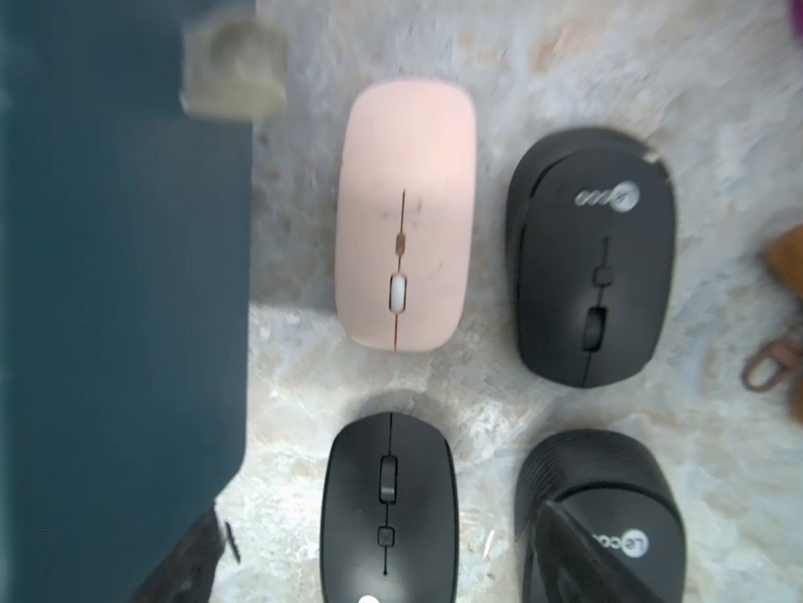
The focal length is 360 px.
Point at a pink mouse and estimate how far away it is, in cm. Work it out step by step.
Pixel: (406, 222)
Opposite edges: (336, 210), (473, 220)
Apparent size = √((473 - 336)² + (220 - 210)²) = 137 px
True size ≈ 5.6 cm
Depth = focal length × true size / apparent size = 360 × 5.6 / 137 = 14.7 cm
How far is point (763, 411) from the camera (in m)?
0.152
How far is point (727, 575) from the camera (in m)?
0.155
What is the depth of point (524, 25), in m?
0.163
